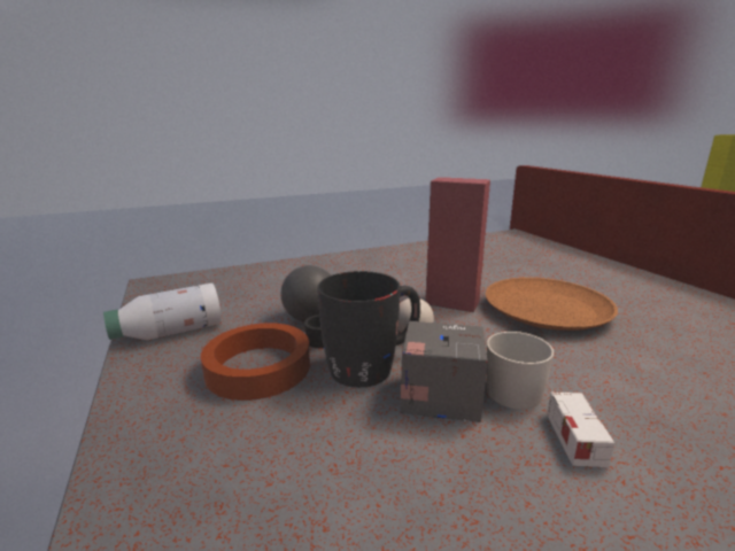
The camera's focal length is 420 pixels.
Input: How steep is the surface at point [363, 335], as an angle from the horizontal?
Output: 87 deg
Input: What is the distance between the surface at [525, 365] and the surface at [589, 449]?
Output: 0.07 m
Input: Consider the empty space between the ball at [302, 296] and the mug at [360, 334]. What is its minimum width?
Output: 0.06 m
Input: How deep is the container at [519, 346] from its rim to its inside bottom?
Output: 0.04 m
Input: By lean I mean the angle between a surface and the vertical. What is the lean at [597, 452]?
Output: 0 deg
